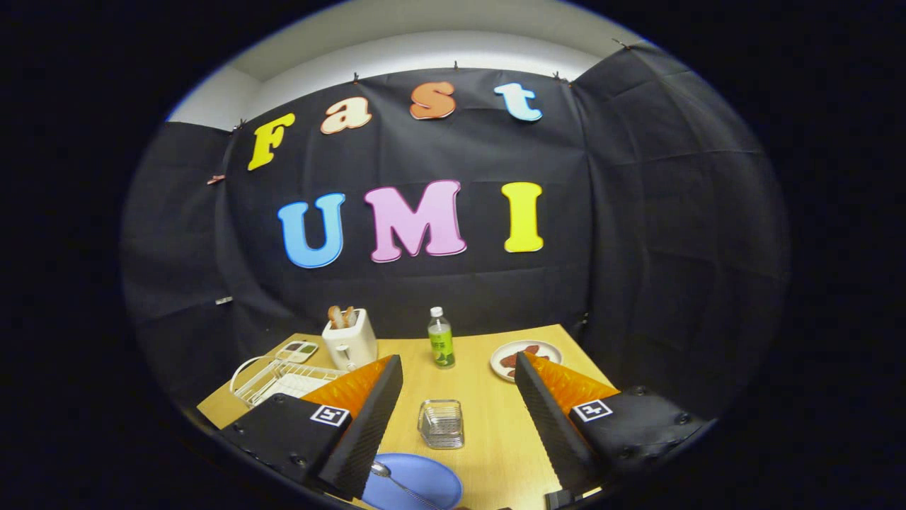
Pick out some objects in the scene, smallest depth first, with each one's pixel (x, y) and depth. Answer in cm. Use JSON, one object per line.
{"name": "white toaster", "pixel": [354, 347], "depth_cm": 55.2}
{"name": "green bottle", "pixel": [439, 329], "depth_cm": 57.8}
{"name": "white round plate", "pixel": [545, 348], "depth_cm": 63.0}
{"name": "yellow letter", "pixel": [352, 112], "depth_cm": 70.7}
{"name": "pink letter", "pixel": [436, 210], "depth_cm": 80.9}
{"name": "yellow letter", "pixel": [522, 196], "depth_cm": 83.5}

